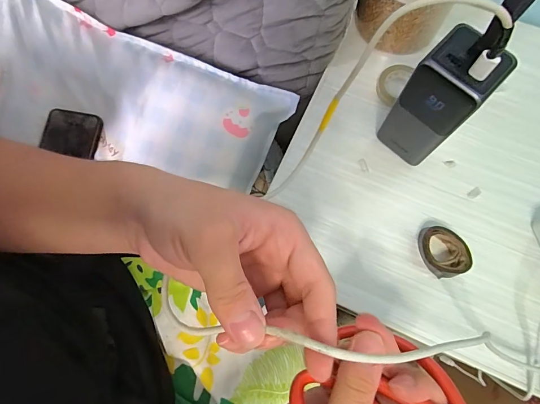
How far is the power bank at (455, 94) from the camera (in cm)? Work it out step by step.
Edge pixels: (481, 34), (382, 143)
Actual span ≈ 13.1 cm
Span in the image = sqrt((481 - 382)^2 + (143 - 34)^2) = 147 px
Focal length ≈ 340 px
Distance from the camera = focal length * actual span / span in the image = 340 * 13.1 / 147 = 30.3 cm
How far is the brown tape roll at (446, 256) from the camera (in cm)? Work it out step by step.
Edge pixels: (419, 252), (470, 252)
Actual span ≈ 5.0 cm
Span in the image = 470 - 419 = 51 px
Distance from the camera = focal length * actual span / span in the image = 340 * 5.0 / 51 = 33.3 cm
